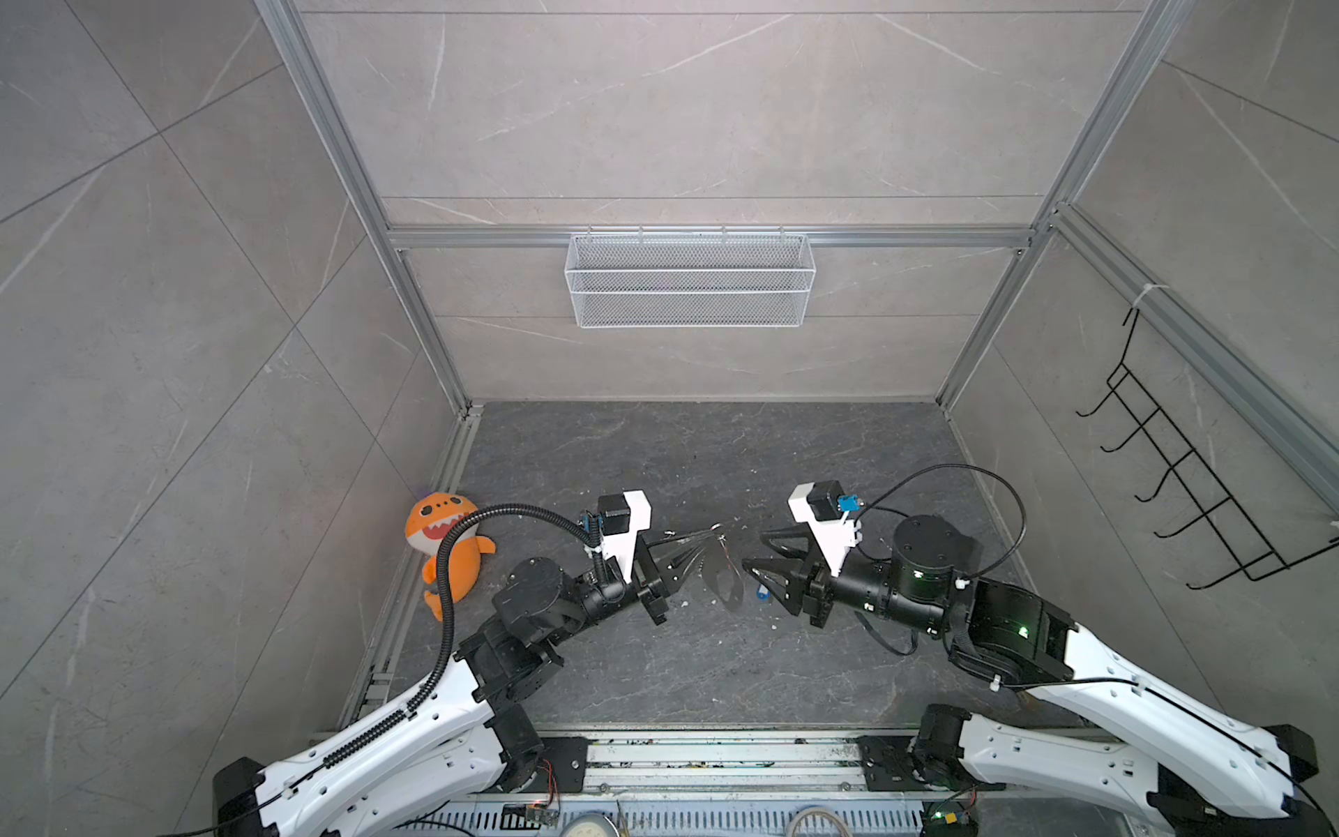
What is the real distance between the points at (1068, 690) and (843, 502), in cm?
23.4
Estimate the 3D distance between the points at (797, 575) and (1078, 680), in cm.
23.9
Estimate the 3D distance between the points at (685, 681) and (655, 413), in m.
0.597
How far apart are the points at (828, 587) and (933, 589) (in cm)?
10.2
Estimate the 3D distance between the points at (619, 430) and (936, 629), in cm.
82.4
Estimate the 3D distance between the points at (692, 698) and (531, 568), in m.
0.466
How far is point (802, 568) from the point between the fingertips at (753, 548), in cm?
8.8
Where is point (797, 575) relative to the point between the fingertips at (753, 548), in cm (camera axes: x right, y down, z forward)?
3.3, 1.0, -8.2
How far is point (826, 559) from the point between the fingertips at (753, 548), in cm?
10.5
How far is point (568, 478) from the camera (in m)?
1.089
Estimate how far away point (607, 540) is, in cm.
49.1
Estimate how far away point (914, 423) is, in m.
1.197
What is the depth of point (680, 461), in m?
1.123
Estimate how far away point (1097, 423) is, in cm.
83.1
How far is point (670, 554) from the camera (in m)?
0.536
